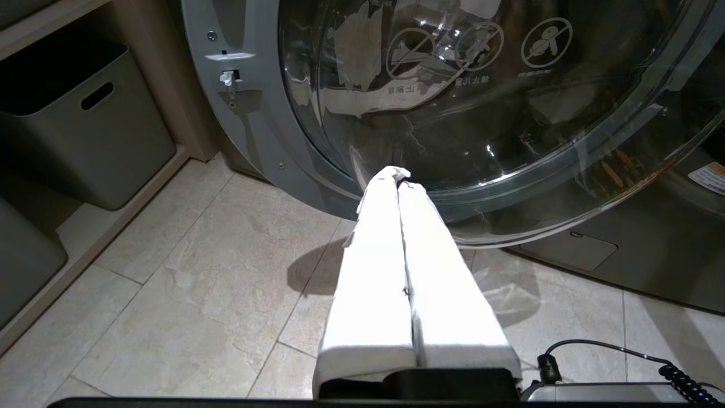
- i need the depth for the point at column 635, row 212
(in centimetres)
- The point at column 635, row 212 lies at roughly 66.7 centimetres from the camera.
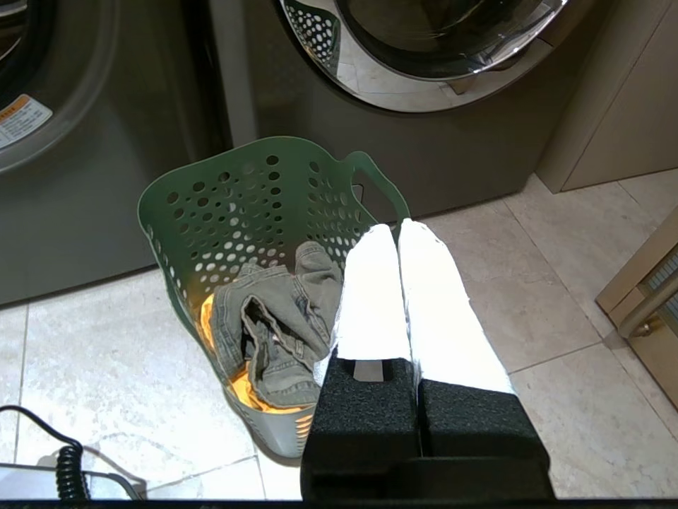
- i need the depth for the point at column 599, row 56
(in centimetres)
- The point at column 599, row 56 lies at roughly 85.4 centimetres from the camera.
